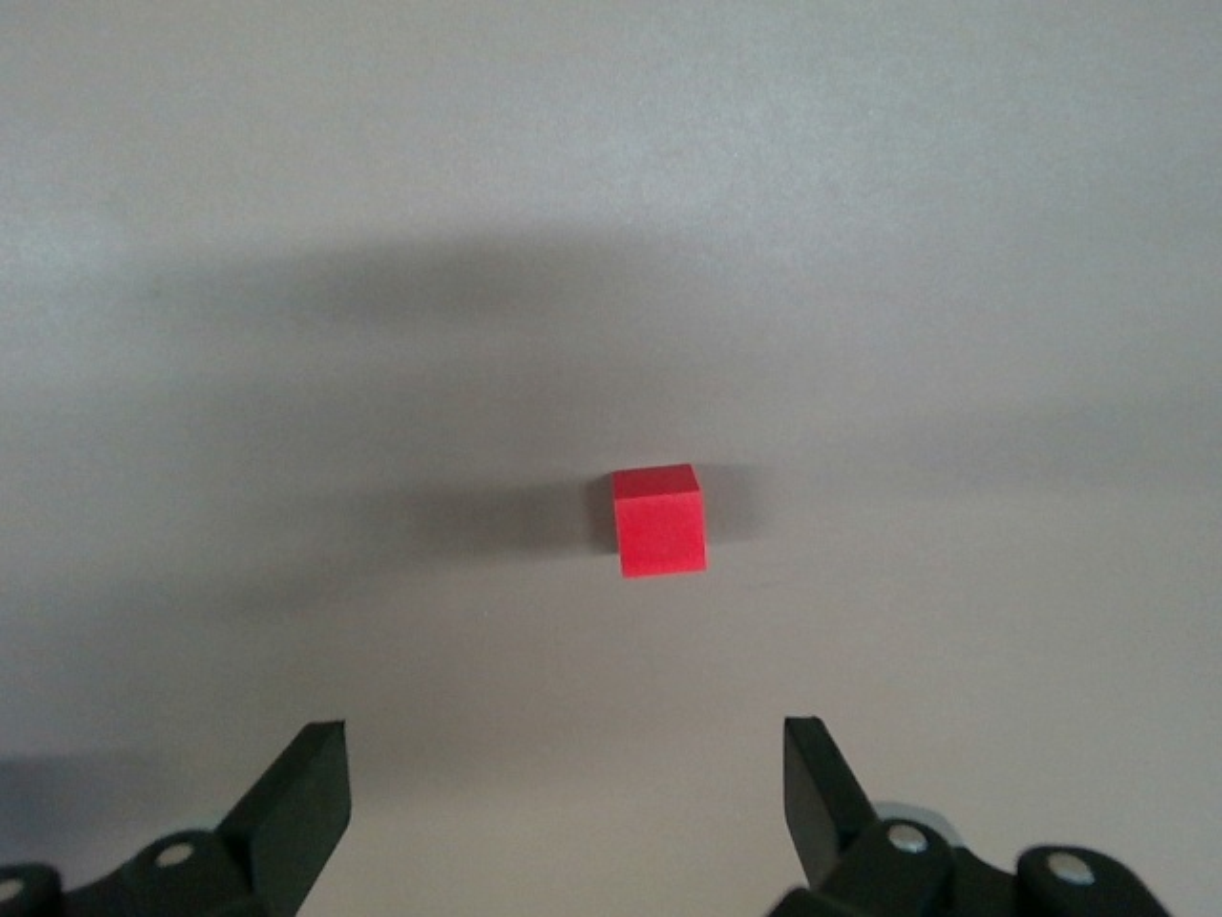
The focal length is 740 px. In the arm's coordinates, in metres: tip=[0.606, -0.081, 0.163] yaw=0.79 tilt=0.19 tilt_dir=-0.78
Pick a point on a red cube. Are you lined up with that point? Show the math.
Red cube: pixel (659, 501)
Spot straight below the gripper: (586, 481)
Error right in the image ≈ 0.031 m
Error up in the image ≈ 0.001 m
Image right, in the arm's axes = (cos(yaw), sin(yaw)) = (cos(0.79), sin(0.79)) = (0.704, 0.710)
Image up, in the arm's axes = (-sin(yaw), cos(yaw)) = (-0.710, 0.704)
Move = error right · image right + error up · image up = 0.031 · (0.704, 0.710) + 0.001 · (-0.710, 0.704) = (0.021, 0.023) m
Target = tip + move = (0.606, -0.081) + (0.021, 0.023) = (0.627, -0.058) m
Length of the move = √(0.021² + 0.023²) = 0.031 m
Lined up (within 0.02 m)? 0.031 ≥ 0.02, so no
